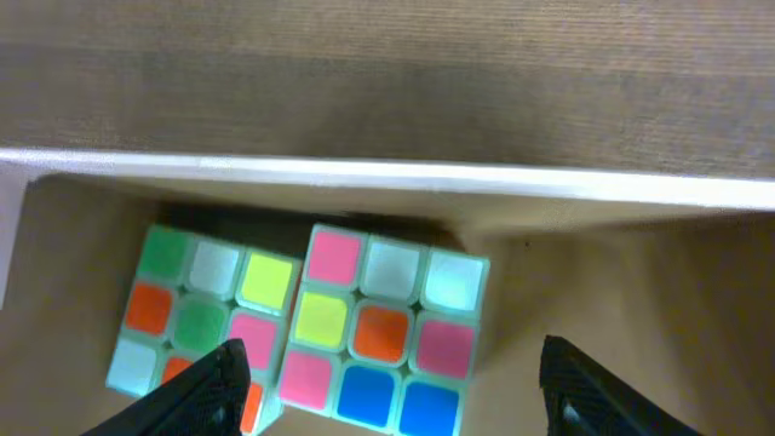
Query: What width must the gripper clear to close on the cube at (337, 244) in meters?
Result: around 0.017m
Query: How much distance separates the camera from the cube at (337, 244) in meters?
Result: around 0.126m
